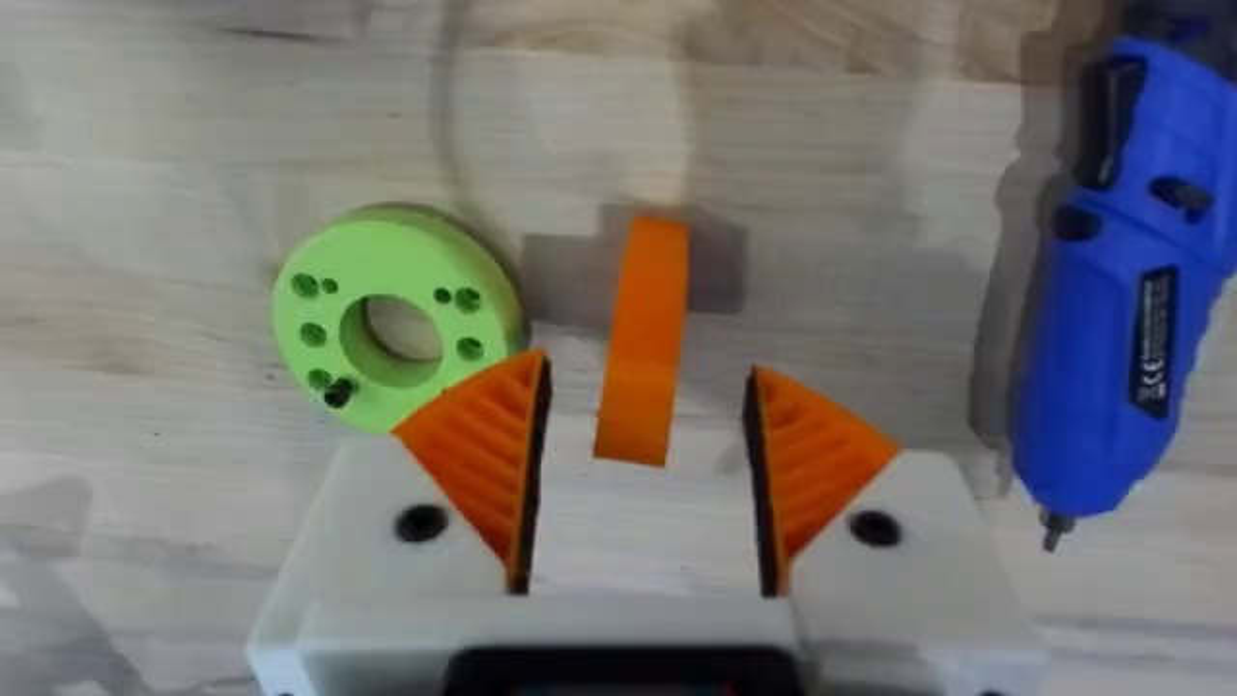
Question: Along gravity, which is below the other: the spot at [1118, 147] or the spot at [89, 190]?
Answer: It's the spot at [89, 190].

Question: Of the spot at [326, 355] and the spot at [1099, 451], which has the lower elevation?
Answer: It's the spot at [326, 355].

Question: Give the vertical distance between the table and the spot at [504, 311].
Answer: Its height is 0.7 inches.

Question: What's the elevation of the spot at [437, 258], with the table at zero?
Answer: It's 0.8 inches up.

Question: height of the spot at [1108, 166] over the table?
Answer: It's 1.3 inches up.

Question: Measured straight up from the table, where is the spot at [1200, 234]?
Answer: It's 1.6 inches up.

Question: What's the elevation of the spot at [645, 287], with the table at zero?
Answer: Its height is 2.0 inches.

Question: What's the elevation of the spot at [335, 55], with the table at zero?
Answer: It's 0.0 inches up.

